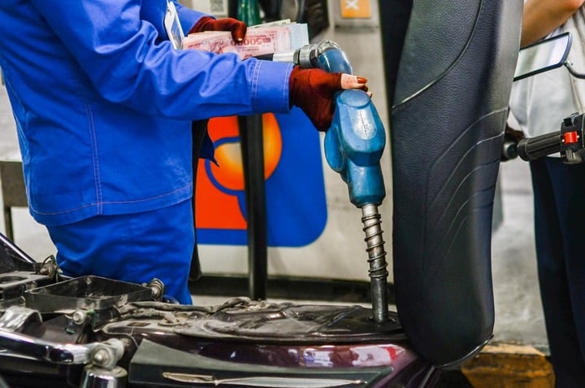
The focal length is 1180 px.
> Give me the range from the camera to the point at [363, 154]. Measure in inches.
Close to 60.3 inches.
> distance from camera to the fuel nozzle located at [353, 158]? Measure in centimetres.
154.0 centimetres, roughly.
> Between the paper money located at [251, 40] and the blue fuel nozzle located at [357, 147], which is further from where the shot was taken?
The paper money is the farther one.
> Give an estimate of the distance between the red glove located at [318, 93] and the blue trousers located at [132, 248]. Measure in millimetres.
roughly 378 millimetres
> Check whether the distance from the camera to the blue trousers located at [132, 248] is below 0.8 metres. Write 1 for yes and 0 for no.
0
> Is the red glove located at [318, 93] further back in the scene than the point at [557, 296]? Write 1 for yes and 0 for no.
0
